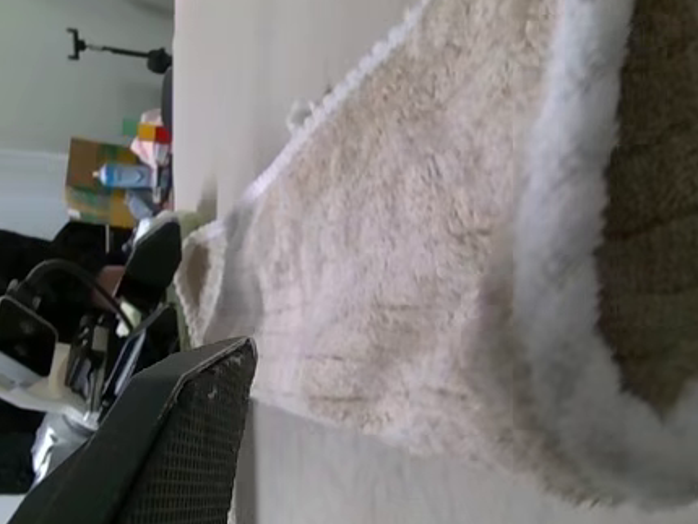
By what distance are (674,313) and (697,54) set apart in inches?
1.07

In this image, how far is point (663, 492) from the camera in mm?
64

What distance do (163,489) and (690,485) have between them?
5.5 centimetres

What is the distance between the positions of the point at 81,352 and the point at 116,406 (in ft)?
1.059

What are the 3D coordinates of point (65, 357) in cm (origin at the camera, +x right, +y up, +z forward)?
(-16.0, -5.5, 37.6)

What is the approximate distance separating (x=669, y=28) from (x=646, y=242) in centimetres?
2.3

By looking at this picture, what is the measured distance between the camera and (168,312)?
36.3cm

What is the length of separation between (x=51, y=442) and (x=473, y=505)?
1.106 feet

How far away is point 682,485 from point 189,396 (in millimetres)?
55

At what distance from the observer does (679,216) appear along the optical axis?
66 mm

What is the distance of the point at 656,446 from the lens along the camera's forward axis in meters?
0.063

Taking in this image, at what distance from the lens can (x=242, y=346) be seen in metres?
0.100

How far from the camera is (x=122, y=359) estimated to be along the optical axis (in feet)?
1.185

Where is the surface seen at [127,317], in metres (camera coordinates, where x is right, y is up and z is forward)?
(-0.132, -0.033, 0.395)

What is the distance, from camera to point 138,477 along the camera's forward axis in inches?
2.46

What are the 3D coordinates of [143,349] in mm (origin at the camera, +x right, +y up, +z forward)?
(-108, -47, 349)

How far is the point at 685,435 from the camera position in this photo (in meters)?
0.063

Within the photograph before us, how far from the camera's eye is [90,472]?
63 millimetres
